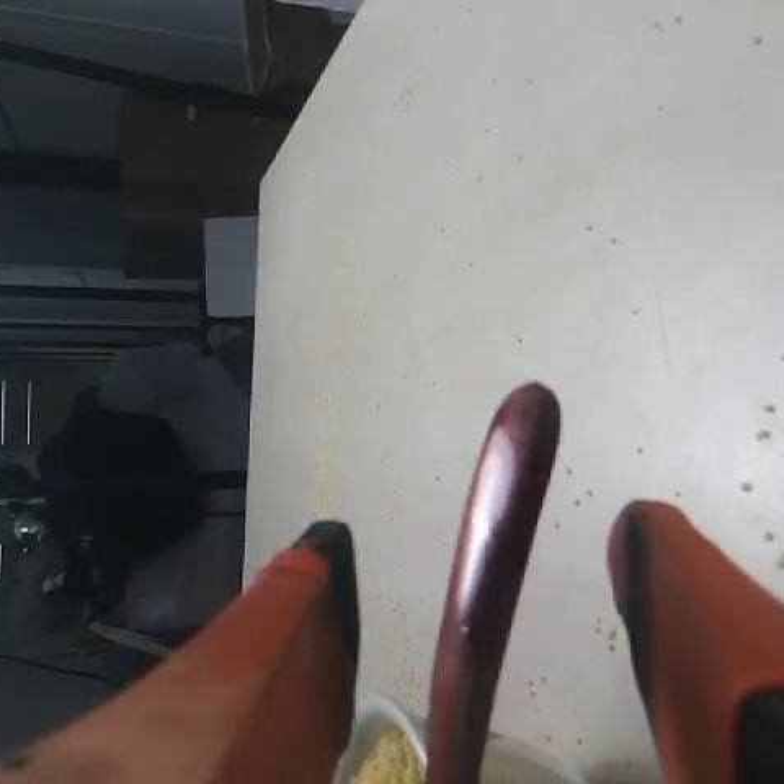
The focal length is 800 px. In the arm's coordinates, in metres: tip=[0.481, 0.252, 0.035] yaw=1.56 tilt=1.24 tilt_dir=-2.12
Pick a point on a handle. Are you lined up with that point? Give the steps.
Handle: at (508, 456)
Where the gripper would land, going straight down: (493, 584)
Error right in the picture ≈ 0.008 m
Error up in the picture ≈ 0.019 m
Picture right, in the arm's axes = (cos(yaw), sin(yaw)) = (cos(1.56), sin(1.56)) = (0.011, 1.000)
Picture up, in the arm's axes = (-sin(yaw), cos(yaw)) = (-1.000, 0.011)
Move = error right × picture right + error up × picture up = 0.008 × (0.011, 1.000) + 0.019 × (-1.000, 0.011) = (-0.019, 0.008) m
Target = tip + move = (0.481, 0.252) + (-0.019, 0.008) = (0.462, 0.260) m
Distance to move = √((-0.019)² + 0.008²) = 0.021 m
Lined up (within 0.02 m)? 0.021 ≥ 0.02, so no
